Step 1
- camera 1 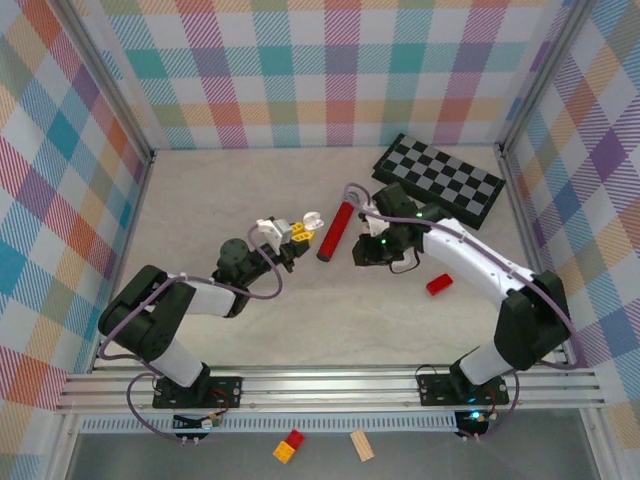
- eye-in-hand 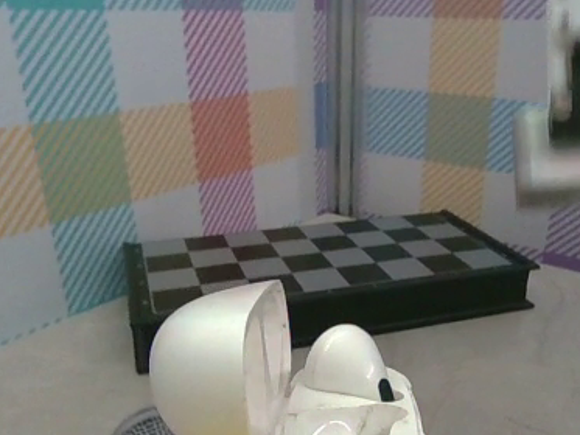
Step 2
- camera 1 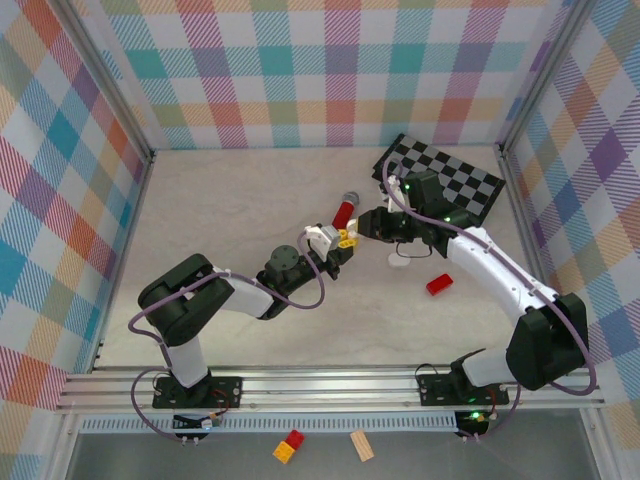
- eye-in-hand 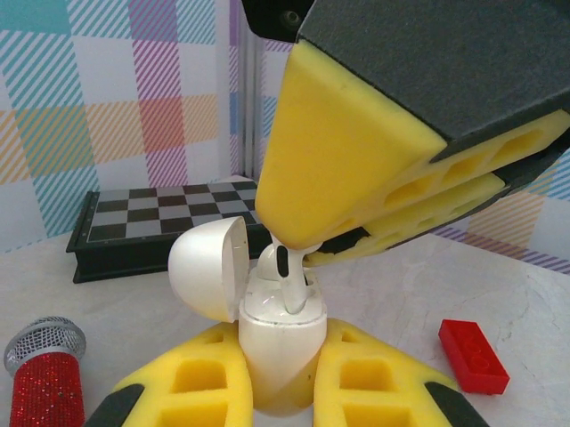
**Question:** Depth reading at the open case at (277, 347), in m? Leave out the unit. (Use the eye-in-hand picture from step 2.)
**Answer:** 0.070

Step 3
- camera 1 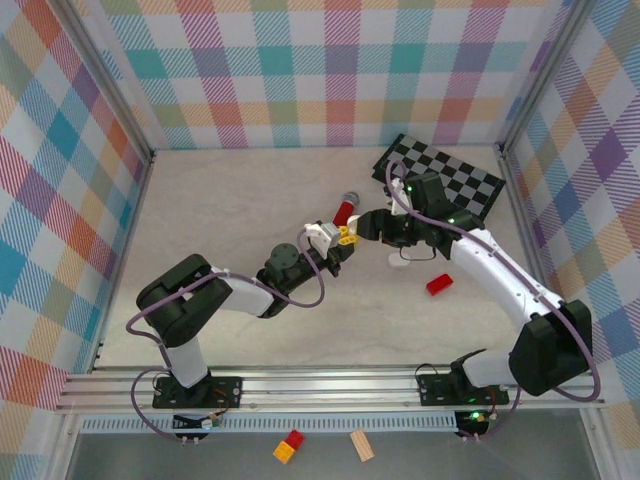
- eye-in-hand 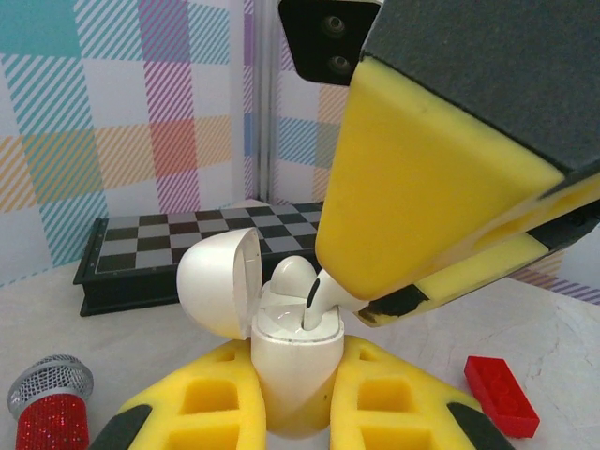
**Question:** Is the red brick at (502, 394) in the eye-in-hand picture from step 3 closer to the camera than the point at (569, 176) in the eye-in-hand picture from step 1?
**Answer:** No

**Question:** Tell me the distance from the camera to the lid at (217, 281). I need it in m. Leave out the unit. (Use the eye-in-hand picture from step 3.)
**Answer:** 0.071

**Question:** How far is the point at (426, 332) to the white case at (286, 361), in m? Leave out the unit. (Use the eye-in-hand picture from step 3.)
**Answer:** 0.364

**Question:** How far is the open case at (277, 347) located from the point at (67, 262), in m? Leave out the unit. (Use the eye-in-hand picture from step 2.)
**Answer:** 0.438

